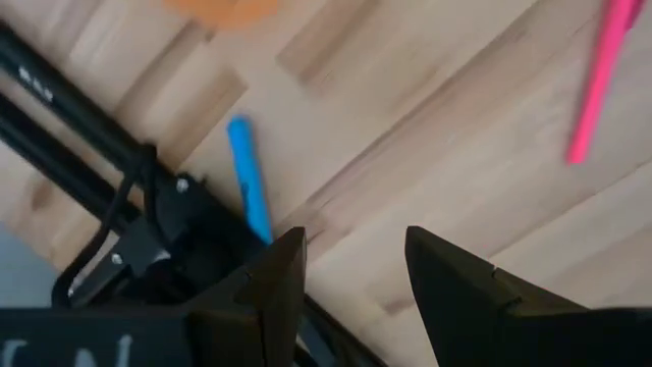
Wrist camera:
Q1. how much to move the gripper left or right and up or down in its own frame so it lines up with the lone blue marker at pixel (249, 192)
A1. left by 7.3 cm, down by 3.7 cm

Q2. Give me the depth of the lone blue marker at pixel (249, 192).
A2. 25.9 cm

